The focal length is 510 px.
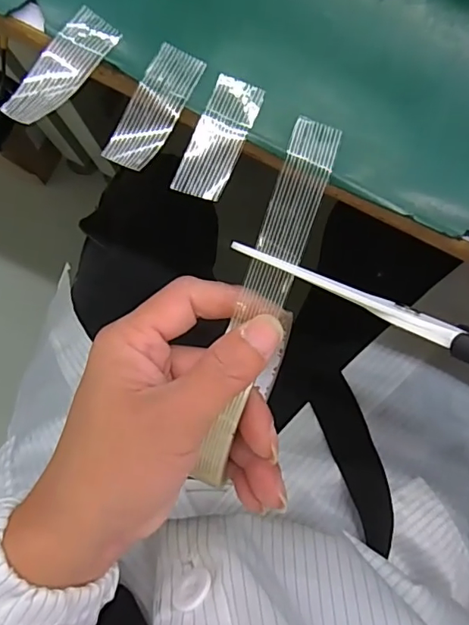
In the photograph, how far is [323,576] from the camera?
252mm

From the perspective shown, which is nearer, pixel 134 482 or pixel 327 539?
pixel 134 482

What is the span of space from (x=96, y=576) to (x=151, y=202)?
31.3 cm

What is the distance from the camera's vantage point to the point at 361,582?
24.8cm

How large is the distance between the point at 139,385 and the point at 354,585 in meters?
0.143

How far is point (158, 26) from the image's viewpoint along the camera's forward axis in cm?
20.4

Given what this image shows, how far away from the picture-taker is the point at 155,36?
20.3 cm

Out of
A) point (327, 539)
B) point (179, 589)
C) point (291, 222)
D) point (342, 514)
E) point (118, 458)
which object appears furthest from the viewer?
point (342, 514)

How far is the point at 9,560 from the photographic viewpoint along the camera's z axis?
19.9 centimetres

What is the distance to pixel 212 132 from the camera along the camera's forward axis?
0.204 meters

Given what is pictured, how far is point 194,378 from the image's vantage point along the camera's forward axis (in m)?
0.203

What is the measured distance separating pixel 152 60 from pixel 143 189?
0.845 feet

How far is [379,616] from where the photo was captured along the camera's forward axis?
9.21 inches

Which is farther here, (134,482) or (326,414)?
(326,414)

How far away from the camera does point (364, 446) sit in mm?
360

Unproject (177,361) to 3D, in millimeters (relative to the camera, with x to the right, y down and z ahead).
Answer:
(-26, 22, 235)

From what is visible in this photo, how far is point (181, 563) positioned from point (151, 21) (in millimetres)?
248

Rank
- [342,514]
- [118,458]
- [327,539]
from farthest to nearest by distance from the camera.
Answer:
[342,514] → [327,539] → [118,458]

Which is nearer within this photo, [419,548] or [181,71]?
[181,71]

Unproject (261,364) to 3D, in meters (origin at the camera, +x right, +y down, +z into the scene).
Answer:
(0.011, 0.021, 0.211)

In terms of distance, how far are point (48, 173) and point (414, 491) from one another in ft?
2.637

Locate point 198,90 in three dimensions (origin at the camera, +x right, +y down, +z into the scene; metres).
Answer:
(-0.015, -0.091, 0.203)

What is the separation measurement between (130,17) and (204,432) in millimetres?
172
